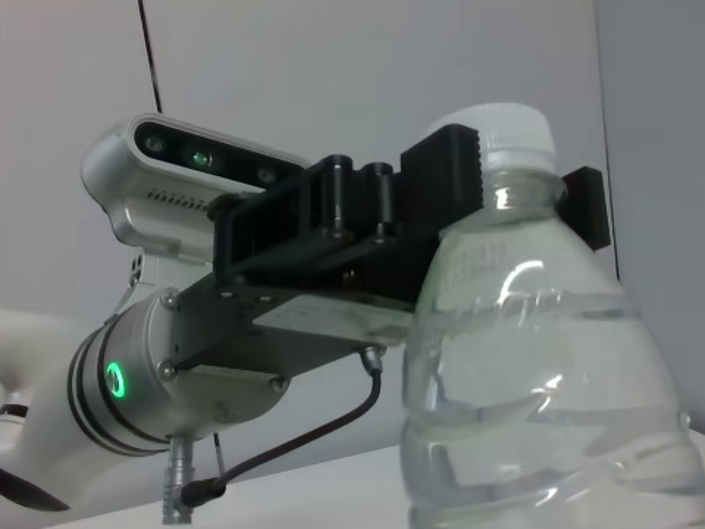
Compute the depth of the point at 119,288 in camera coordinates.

Somewhere near 746 millimetres.

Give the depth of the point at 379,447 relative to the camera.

824 millimetres or so.

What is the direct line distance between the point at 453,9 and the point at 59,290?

The distance is about 415 millimetres.

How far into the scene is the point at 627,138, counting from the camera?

Close to 815 millimetres.

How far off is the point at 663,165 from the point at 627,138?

60 millimetres

